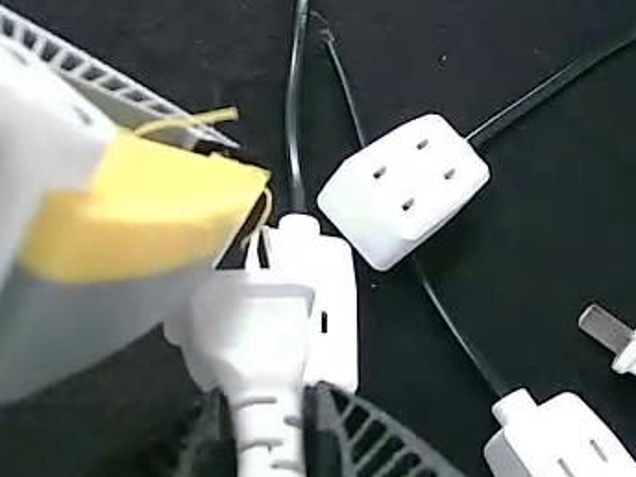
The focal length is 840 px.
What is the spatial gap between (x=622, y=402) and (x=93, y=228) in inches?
7.88

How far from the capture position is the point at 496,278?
253 millimetres

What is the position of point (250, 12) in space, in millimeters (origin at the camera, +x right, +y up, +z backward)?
(-22, 74, -283)

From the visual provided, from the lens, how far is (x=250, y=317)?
0.397 ft

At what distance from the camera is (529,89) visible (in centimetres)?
29.8

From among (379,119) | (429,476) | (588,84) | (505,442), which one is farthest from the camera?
(588,84)

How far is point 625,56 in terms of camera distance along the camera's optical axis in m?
0.320

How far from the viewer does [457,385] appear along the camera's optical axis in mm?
230

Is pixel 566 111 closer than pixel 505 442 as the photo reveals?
No

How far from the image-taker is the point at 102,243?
8.3cm

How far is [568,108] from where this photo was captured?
0.299 m

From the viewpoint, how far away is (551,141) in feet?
0.946

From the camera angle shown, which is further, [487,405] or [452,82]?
[452,82]

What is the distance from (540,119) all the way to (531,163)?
0.021 metres

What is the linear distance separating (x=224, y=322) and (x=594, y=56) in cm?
24.0

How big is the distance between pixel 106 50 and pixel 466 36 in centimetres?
12.6

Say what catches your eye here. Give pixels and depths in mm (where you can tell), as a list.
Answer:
- white plug [252, 348]: 119 mm
- white socket [328, 298]

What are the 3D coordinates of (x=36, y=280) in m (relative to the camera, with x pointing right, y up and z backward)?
(-0.026, -0.004, -0.079)
